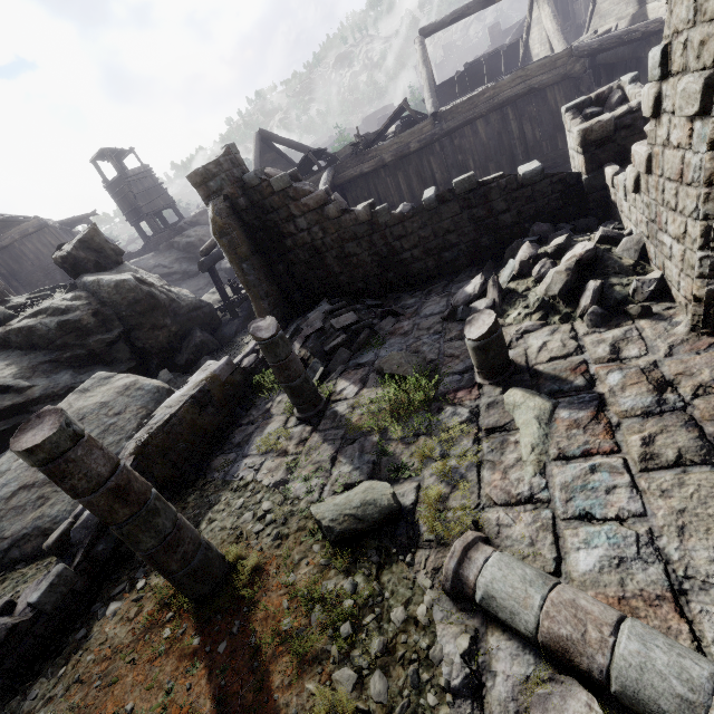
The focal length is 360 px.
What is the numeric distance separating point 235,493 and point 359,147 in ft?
46.3

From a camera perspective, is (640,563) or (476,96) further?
(476,96)

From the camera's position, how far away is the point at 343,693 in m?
3.27

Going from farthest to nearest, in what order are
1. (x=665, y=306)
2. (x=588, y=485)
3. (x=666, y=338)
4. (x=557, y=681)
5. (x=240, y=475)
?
(x=240, y=475) → (x=665, y=306) → (x=666, y=338) → (x=588, y=485) → (x=557, y=681)

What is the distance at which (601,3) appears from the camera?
49.5 feet

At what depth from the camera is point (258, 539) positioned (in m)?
5.44

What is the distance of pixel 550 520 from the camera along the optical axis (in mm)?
3926

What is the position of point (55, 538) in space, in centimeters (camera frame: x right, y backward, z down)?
(-490, -579, 294)

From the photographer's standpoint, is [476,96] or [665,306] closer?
[665,306]

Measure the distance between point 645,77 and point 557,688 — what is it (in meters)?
18.0

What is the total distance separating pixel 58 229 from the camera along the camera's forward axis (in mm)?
31625

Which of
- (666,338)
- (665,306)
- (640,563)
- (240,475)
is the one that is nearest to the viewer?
(640,563)

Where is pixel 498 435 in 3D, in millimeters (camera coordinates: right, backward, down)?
(2037, -5152, 1135)

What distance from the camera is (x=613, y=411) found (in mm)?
4660

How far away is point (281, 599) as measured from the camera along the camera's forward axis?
4.46 metres

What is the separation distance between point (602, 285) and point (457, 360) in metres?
2.83

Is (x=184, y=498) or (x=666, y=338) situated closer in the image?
(x=666, y=338)

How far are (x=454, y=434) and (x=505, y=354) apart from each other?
1600mm

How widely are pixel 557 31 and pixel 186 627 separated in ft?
62.8

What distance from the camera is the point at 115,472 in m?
3.87

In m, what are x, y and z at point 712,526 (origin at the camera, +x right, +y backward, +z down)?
(3.24, -3.25, 1.54)

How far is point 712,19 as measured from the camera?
3.52 metres

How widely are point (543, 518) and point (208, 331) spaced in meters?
15.8
